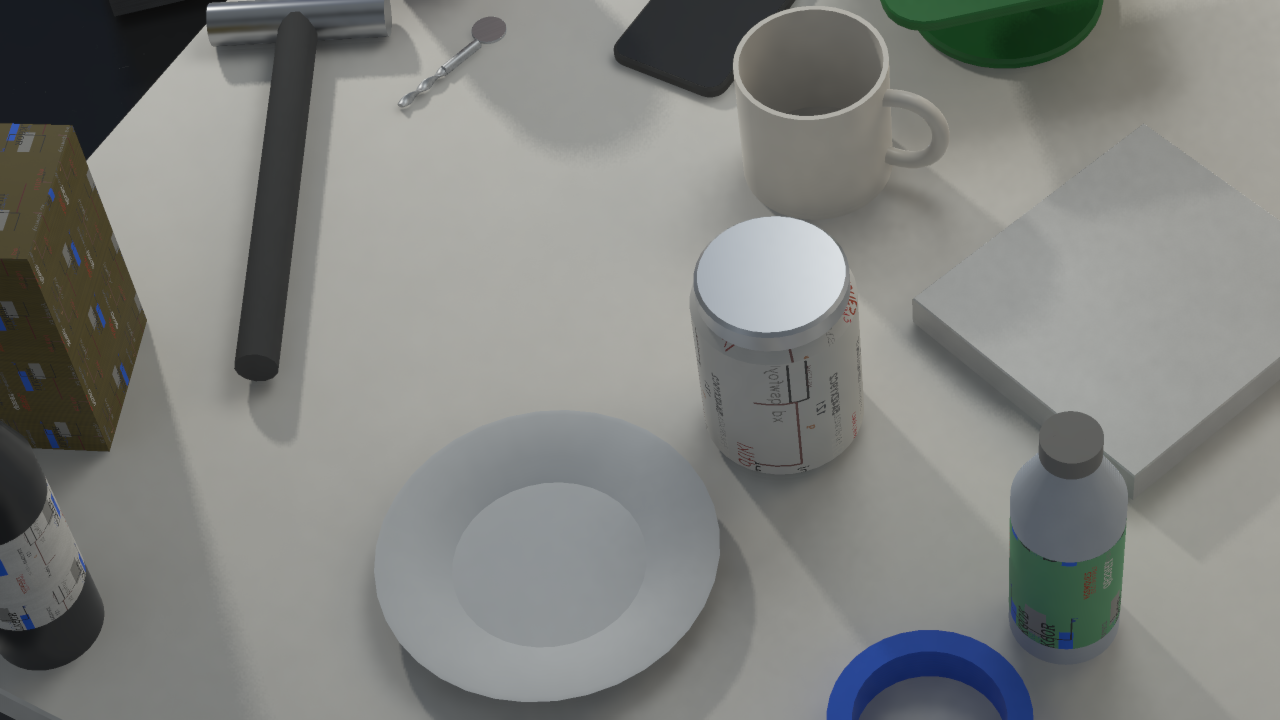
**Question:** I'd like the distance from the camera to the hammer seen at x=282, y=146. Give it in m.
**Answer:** 1.65 metres.

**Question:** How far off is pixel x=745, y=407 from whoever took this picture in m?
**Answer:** 1.45 metres.

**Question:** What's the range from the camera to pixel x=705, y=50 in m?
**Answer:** 1.68 metres.

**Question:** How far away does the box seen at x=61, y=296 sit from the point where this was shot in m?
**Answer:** 1.47 metres.

